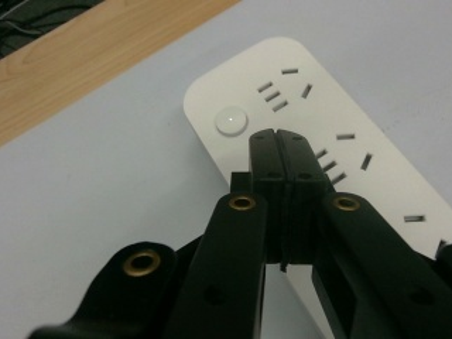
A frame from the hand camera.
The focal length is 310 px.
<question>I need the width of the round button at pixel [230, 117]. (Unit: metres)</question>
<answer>0.015 metres.</answer>
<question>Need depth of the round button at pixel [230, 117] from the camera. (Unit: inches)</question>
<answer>5.7 inches.</answer>
